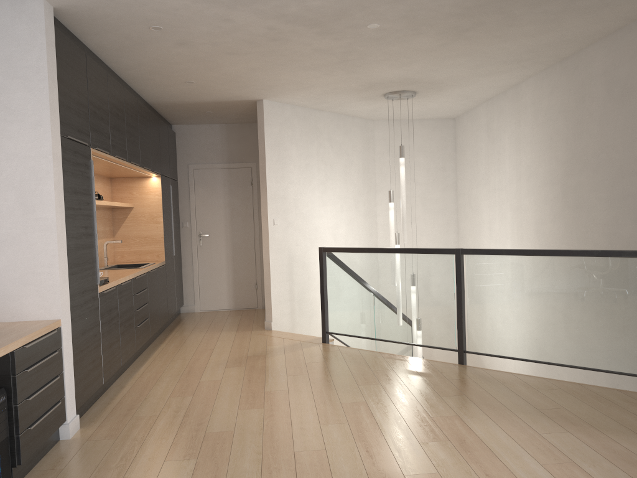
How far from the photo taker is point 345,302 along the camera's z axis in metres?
5.57

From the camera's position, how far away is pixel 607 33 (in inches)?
175

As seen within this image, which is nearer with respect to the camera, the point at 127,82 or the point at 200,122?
the point at 127,82

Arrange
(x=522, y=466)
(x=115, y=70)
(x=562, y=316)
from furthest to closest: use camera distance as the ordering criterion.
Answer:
(x=115, y=70) > (x=562, y=316) > (x=522, y=466)

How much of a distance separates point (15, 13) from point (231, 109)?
12.2ft

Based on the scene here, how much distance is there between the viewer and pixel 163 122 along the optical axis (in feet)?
22.9

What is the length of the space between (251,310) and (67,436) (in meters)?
4.55

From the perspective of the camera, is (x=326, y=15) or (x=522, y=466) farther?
(x=326, y=15)

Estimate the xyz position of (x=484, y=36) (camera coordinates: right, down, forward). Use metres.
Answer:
(1.32, -1.61, 4.38)

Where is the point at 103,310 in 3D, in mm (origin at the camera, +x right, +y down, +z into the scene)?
(-1654, 548, 4246)

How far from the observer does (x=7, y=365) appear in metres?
2.78

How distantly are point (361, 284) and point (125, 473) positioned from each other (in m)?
3.00

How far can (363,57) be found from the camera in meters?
4.84

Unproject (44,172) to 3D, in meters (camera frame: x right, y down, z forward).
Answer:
(-1.67, -0.41, 3.36)

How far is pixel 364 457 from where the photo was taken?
3009 mm

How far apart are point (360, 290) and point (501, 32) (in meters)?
2.60

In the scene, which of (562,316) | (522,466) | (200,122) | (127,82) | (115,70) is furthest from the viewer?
(200,122)

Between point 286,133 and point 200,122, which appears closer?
point 286,133

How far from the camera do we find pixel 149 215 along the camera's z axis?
22.0 ft

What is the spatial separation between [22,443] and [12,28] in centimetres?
238

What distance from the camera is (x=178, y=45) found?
4312 mm

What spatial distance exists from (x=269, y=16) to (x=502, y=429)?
121 inches

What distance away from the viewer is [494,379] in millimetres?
4297
